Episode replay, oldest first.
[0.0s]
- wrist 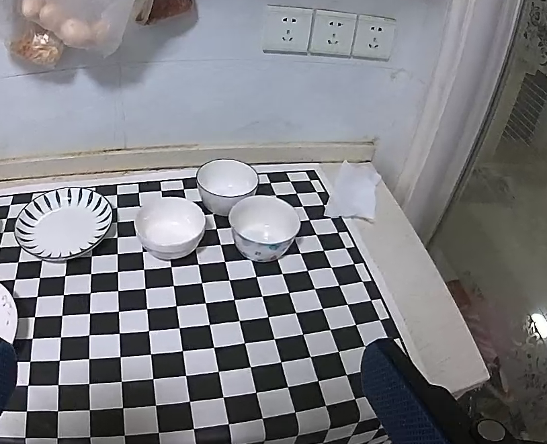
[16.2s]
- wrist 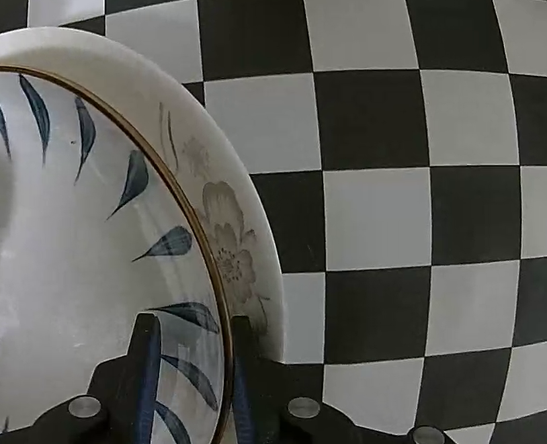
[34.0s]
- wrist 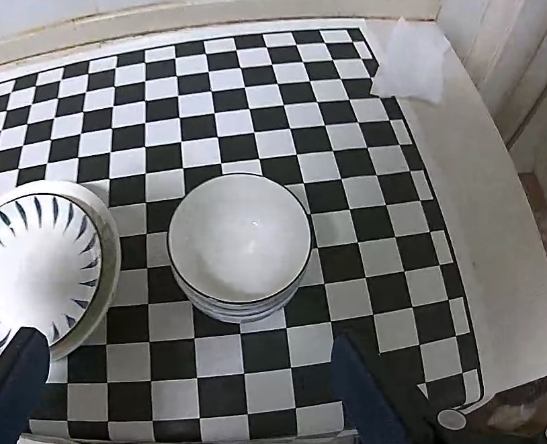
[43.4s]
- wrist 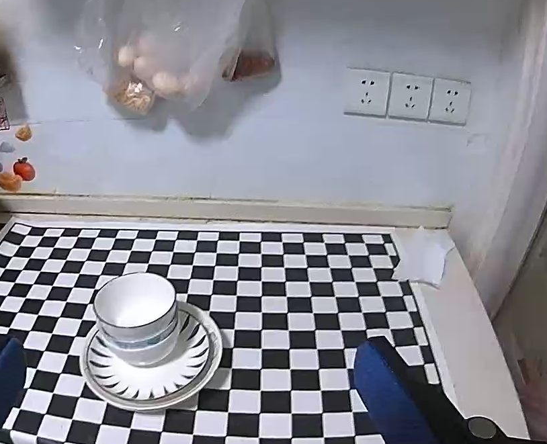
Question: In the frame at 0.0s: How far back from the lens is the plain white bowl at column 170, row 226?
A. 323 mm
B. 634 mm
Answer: B

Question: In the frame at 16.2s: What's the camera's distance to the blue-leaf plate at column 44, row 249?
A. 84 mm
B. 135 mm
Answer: B

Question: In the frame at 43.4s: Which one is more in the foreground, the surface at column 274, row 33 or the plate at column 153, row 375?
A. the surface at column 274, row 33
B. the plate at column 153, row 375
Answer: B

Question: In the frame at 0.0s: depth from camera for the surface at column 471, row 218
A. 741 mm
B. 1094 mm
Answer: A

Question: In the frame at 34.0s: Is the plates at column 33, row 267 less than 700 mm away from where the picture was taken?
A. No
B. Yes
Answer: B

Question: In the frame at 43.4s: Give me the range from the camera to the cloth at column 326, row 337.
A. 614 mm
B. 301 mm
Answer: A

